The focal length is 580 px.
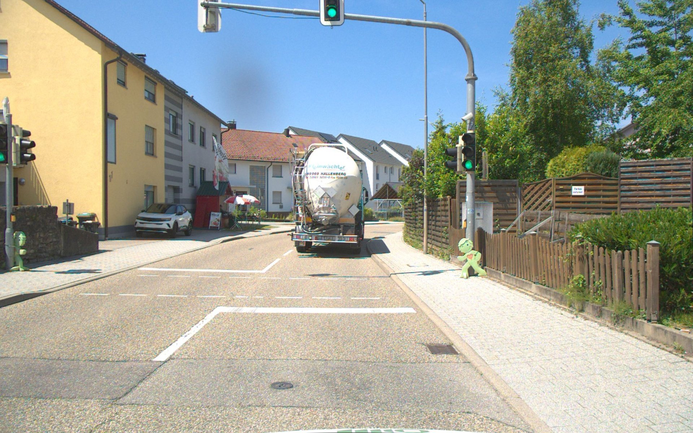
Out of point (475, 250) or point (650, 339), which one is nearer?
point (650, 339)

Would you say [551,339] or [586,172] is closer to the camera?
[551,339]

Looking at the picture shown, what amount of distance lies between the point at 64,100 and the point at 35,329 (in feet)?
61.1

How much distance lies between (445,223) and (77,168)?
1549 cm

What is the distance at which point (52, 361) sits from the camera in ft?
19.8

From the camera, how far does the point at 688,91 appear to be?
22.2 m

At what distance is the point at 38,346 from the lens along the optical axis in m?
6.73

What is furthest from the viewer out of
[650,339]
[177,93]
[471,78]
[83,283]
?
[177,93]

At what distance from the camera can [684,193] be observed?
15605mm

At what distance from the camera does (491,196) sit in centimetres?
1703

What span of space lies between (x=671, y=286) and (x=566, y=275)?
2137 mm

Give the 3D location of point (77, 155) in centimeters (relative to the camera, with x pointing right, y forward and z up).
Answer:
(-1126, 2390, 224)

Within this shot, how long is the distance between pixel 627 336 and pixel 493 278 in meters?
5.82

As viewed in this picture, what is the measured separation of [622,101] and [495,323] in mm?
23209

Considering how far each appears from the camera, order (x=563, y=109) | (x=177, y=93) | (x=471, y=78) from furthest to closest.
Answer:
1. (x=177, y=93)
2. (x=563, y=109)
3. (x=471, y=78)

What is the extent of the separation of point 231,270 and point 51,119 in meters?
13.3

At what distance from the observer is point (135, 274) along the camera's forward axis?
1405 cm

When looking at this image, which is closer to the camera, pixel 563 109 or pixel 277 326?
pixel 277 326

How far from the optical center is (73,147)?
23.9 metres

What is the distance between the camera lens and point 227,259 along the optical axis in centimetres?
1870

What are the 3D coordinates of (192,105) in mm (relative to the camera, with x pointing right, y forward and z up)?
(-10440, 38243, 6693)

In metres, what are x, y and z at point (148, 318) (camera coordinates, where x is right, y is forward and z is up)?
(-2.94, 8.41, -1.46)

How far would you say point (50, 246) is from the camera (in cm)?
1522
